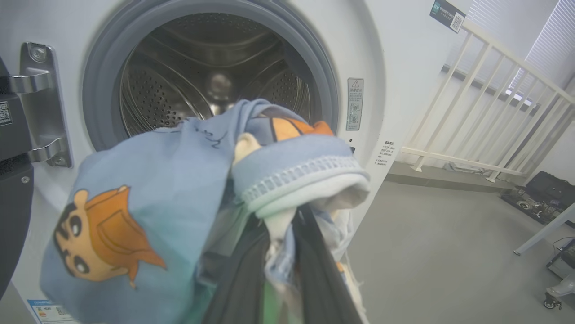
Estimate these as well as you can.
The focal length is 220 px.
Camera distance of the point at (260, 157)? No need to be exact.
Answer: 8 centimetres.
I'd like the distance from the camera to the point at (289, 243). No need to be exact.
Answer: 8 centimetres.
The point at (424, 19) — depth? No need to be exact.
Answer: 28 centimetres.
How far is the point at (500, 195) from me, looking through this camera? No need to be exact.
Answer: 191 centimetres.
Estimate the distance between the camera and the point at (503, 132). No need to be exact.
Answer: 173 centimetres.
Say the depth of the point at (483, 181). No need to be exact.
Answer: 188 centimetres.
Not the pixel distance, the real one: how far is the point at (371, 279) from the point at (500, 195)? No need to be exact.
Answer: 202 centimetres.
